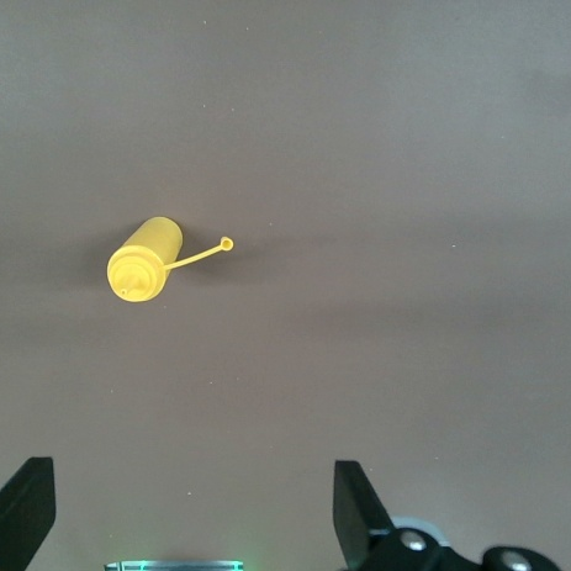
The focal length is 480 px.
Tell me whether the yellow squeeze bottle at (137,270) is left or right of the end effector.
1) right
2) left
2)
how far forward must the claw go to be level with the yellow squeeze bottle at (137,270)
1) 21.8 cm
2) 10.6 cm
1)
